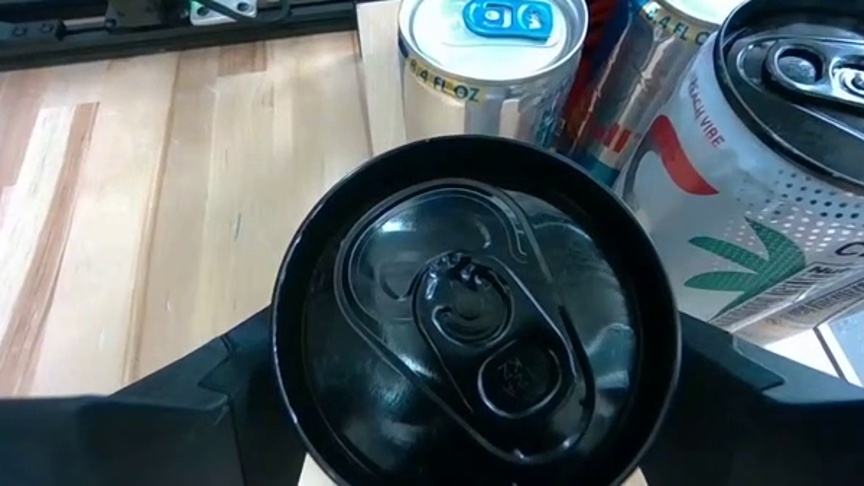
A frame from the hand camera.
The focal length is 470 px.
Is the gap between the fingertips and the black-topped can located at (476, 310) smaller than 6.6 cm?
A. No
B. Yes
B.
